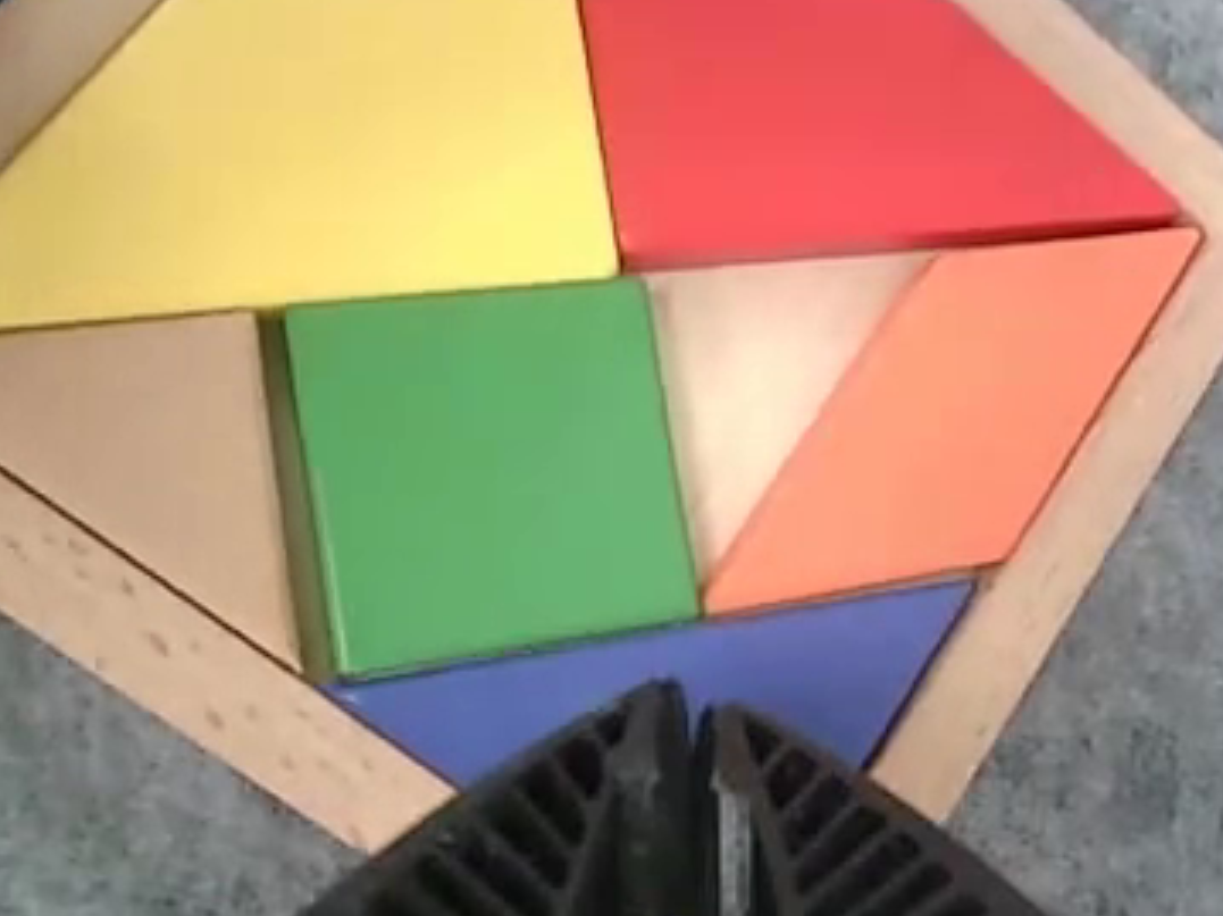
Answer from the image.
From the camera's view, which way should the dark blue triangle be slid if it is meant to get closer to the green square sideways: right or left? Left
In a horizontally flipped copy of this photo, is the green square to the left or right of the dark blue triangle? Right
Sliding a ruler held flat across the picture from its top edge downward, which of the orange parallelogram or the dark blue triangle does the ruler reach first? The orange parallelogram
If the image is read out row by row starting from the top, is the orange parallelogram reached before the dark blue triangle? Yes
